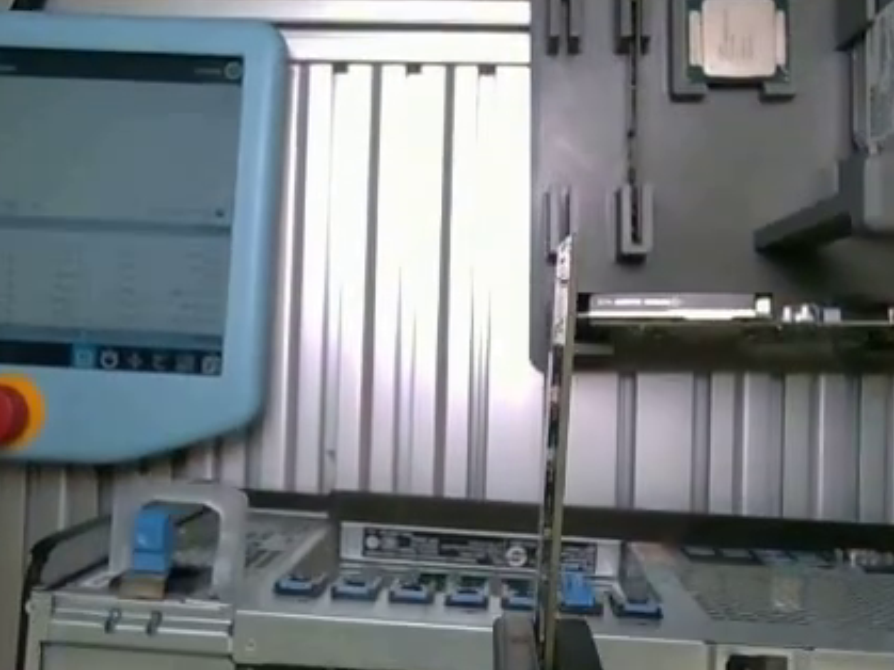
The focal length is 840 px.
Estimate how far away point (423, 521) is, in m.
0.432
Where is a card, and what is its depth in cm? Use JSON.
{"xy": [752, 310], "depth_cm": 35.9}
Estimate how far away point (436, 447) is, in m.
0.446
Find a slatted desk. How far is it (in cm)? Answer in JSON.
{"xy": [393, 276], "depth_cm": 45.2}
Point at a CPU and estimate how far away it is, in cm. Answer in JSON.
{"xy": [735, 37], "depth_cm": 42.9}
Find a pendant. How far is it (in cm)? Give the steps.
Location: (28, 235)
Edge pixels: (19, 458), (42, 11)
Apparent size = √((42 − 19)² + (458 − 11)²) = 448 px
Physical size ≈ 22.8 cm
Distance from the camera = focal length × physical size ÷ apparent size = 840 × 22.8 ÷ 448 = 42.8 cm
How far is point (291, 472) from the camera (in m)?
0.446
